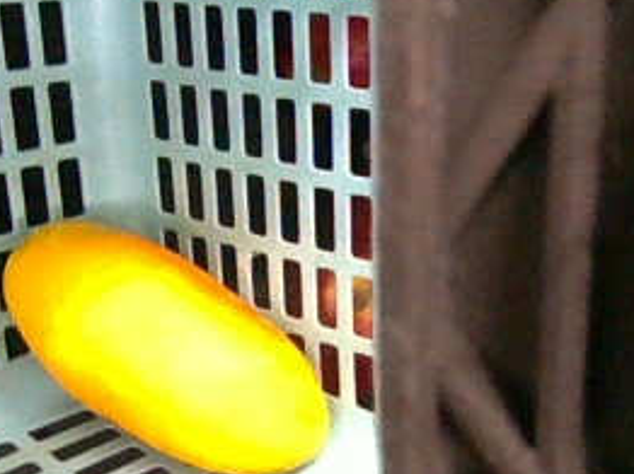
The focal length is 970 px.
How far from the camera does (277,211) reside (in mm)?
290

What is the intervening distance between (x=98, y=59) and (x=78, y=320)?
86 mm

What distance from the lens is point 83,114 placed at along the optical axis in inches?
12.61

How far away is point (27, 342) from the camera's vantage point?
0.987 ft

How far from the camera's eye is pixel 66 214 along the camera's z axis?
32.8cm

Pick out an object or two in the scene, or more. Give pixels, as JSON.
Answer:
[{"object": "handles", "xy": [596, 257]}]

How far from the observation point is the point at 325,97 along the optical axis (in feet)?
0.87

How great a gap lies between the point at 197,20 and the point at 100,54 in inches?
1.52

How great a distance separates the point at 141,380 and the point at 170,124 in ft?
0.28

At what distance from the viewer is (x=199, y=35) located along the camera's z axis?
0.979ft

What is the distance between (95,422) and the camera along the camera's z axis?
0.33 m

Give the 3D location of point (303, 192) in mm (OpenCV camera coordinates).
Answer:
(-3, -13, 280)

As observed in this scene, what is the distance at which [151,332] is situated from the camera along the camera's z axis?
280mm

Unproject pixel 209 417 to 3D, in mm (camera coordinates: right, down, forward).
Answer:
(-29, 50, 274)

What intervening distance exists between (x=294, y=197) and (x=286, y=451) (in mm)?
73
